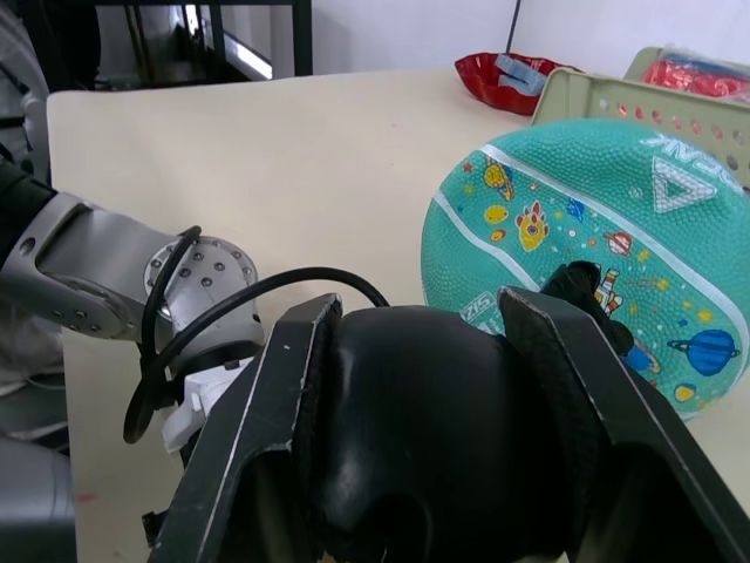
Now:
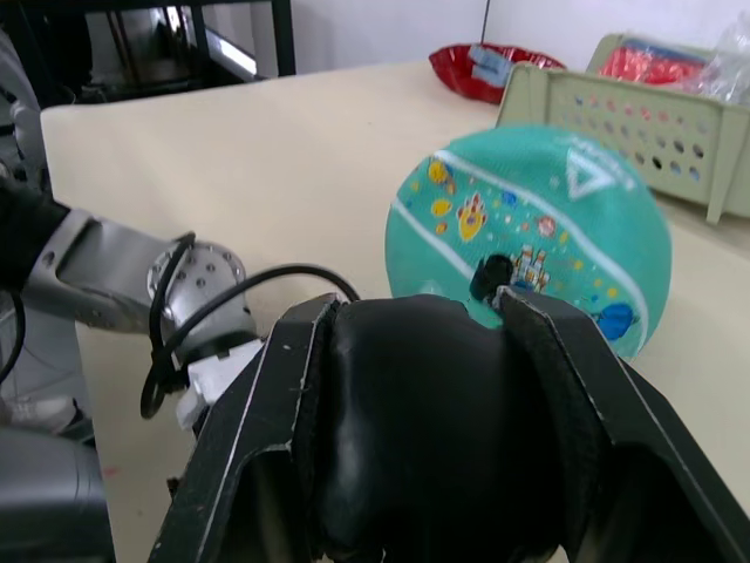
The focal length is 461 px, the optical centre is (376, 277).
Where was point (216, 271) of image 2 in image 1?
[225, 271]
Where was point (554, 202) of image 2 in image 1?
[633, 215]
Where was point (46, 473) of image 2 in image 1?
[19, 489]
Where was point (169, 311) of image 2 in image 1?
[167, 311]
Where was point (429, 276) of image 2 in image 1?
[484, 287]
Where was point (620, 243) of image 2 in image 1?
[718, 261]
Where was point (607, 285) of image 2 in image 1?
[699, 308]
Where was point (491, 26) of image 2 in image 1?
[517, 39]
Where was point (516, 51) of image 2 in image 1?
[544, 62]
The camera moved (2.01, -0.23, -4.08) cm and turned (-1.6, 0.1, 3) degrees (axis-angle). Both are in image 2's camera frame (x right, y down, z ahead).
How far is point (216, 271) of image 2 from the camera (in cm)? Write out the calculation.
In image 1: (225, 271)
Lens distortion: small
Corrected for the turn = (225, 271) rotated by (1.6, -0.1, -3) degrees = (224, 266)
Disparity in x = 224 - 216 = 8 px, too small to triangulate
Estimated depth ≈ 27.8 cm
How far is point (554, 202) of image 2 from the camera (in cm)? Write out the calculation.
In image 1: (633, 215)
Lens distortion: small
Corrected for the turn = (633, 215) rotated by (1.6, -0.1, -3) degrees = (629, 188)
Disparity in x = 629 - 554 = 75 px
Pixels from centre = 629 - 376 = 253 px
Depth = (focal length * move right - pixels from centre * move ahead) / disparity = (461 * 2.01 - 253 * (-4.08)) / 75 = (926.61 - (-1032.24)) / 75 = 1958.85 / 75 = 26.1 cm
